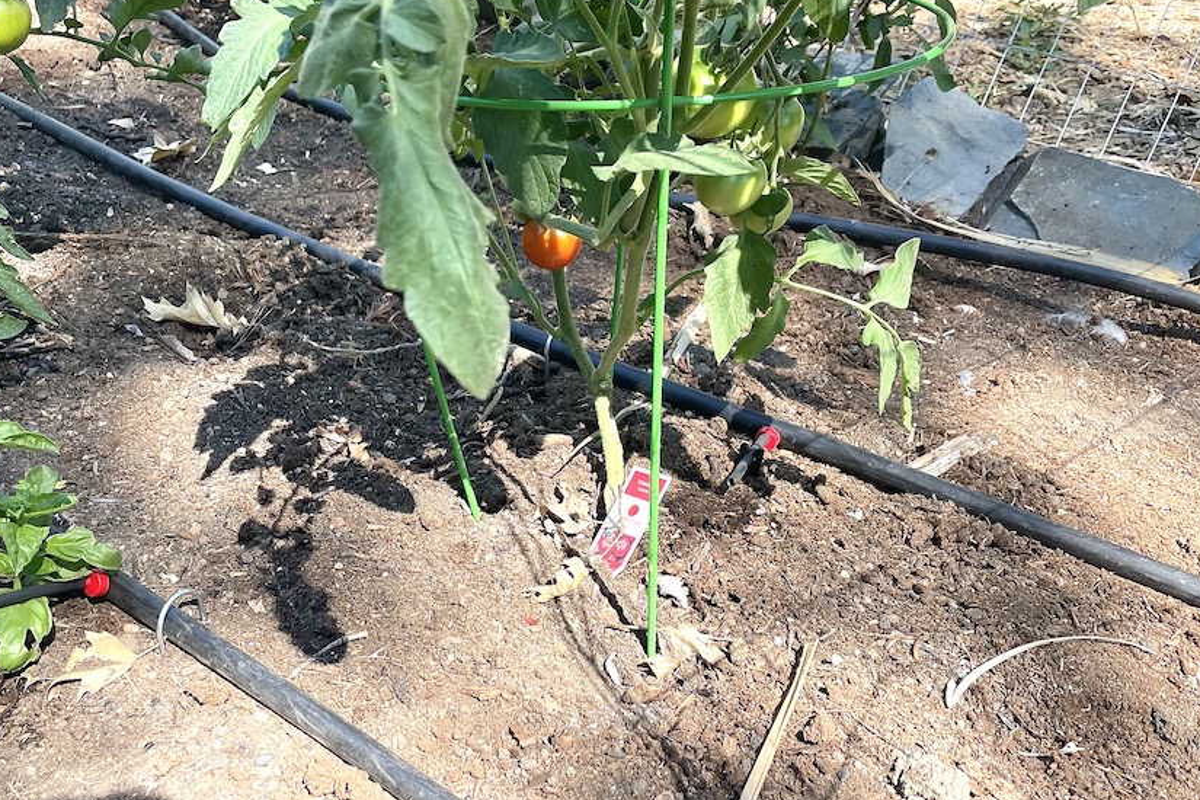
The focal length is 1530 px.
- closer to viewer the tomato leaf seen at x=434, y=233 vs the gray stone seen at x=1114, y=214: the tomato leaf
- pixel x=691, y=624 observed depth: 873 mm
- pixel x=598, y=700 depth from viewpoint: 825 mm
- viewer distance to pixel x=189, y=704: 811 mm
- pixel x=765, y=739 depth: 797 mm
